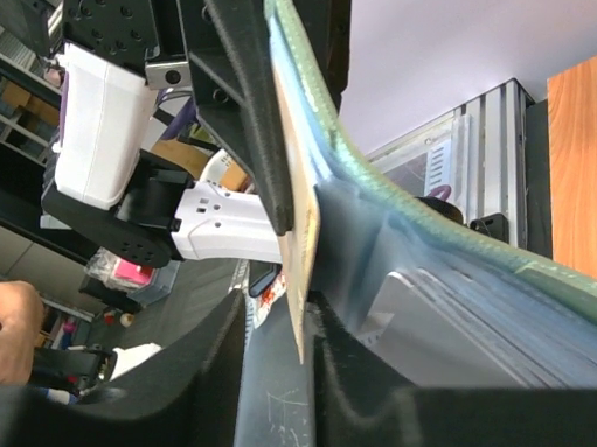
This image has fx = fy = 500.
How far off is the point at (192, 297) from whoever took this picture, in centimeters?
about 322.6cm
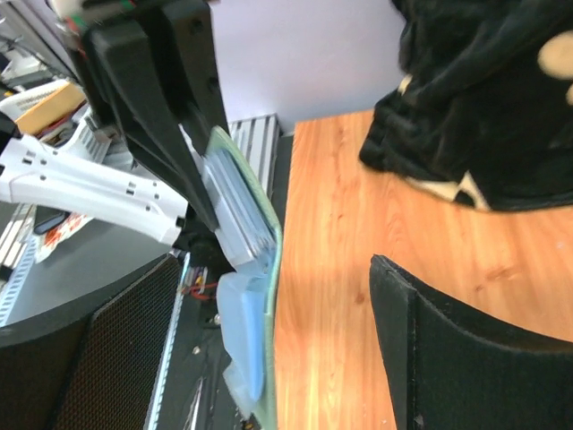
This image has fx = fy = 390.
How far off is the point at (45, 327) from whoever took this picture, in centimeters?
about 7.9cm
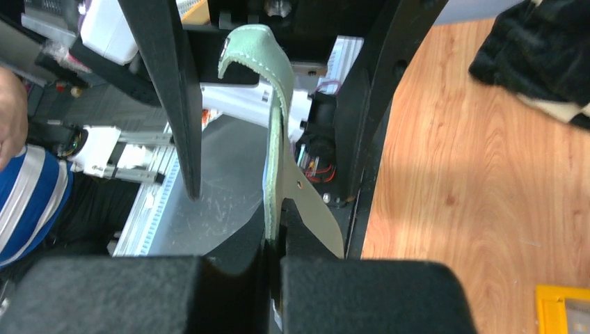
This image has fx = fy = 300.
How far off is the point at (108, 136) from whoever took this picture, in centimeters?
about 88.9cm
